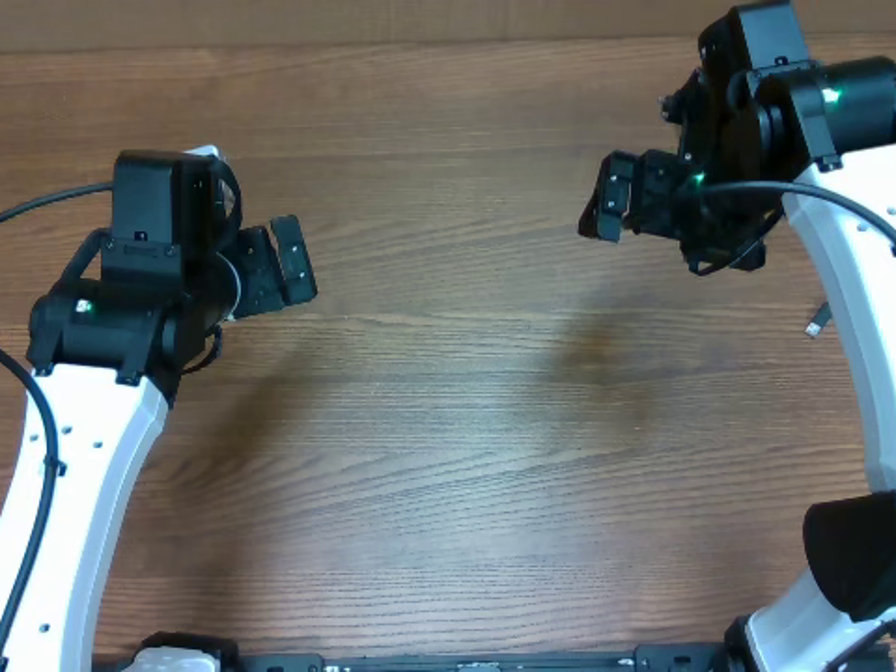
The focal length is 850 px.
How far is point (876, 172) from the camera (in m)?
0.458
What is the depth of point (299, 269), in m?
0.661
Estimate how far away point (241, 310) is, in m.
0.652
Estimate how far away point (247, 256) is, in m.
0.642
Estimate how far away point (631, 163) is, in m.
0.659
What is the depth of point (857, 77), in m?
0.473
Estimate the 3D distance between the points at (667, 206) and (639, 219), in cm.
2.7
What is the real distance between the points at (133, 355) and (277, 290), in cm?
19.6
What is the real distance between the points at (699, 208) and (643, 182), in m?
0.049
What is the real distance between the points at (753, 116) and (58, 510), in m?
0.429
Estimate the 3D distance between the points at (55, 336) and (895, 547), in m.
0.449
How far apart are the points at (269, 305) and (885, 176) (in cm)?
41.9
